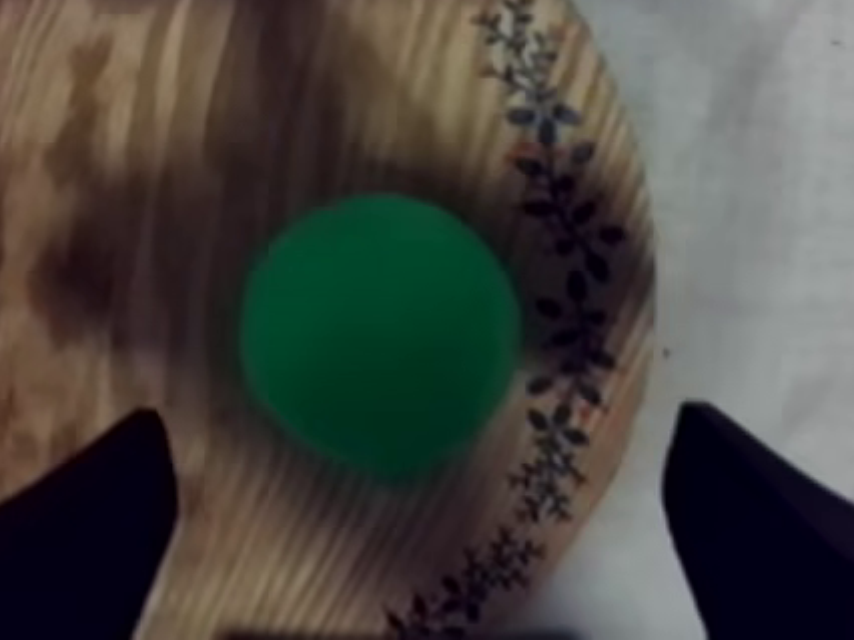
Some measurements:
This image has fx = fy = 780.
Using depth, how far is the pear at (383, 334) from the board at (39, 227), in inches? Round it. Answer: around 5 inches
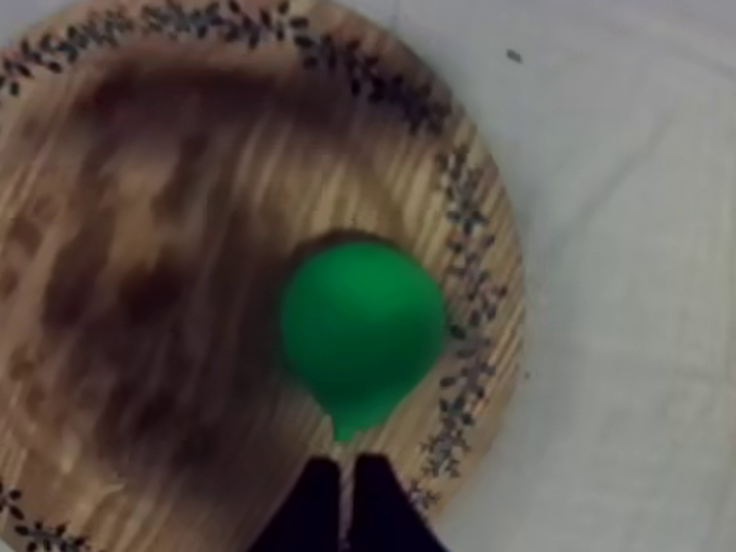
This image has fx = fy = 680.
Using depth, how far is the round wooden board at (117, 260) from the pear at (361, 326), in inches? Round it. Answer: around 5 inches
